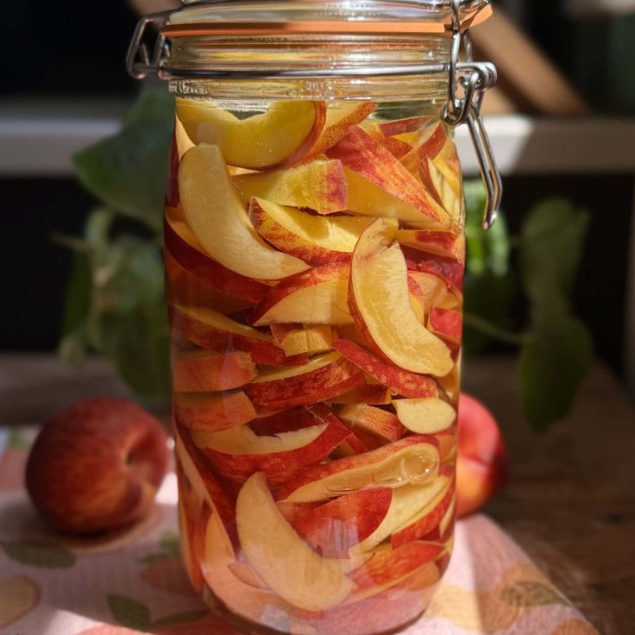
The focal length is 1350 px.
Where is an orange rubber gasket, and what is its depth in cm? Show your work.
Location: (318, 28)
Edge pixels: (163, 30), (489, 15)
Size in pixels = sqrt((489 - 163)^2 + (30 - 15)^2) = 326 px
Actual size ≈ 11.0 cm
Depth = focal length * actual size / size in pixels = 1350 * 11.0 / 326 = 45.6 cm
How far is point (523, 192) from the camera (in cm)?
83.8
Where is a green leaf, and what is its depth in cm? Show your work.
Location: (134, 160)
Edge pixels: (116, 210), (160, 89)
Size in pixels = sqrt((160 - 116)^2 + (210 - 89)^2) = 129 px
Actual size ≈ 6.3 cm
Depth = focal length * actual size / size in pixels = 1350 * 6.3 / 129 = 65.9 cm
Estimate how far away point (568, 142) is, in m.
0.769
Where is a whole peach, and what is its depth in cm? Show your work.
Location: (97, 465)
Edge pixels: (38, 510), (155, 420)
Size in pixels = sqrt((155 - 38)^2 + (510 - 420)^2) = 148 px
Actual size ≈ 6.5 cm
Depth = focal length * actual size / size in pixels = 1350 * 6.5 / 148 = 59.3 cm
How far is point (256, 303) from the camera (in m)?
0.475
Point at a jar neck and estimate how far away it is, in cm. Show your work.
Location: (311, 66)
Edge pixels: (169, 66), (446, 68)
Size in pixels = sqrt((446 - 169)^2 + (68 - 66)^2) = 277 px
Actual size ≈ 9.7 cm
Depth = focal length * actual size / size in pixels = 1350 * 9.7 / 277 = 47.3 cm
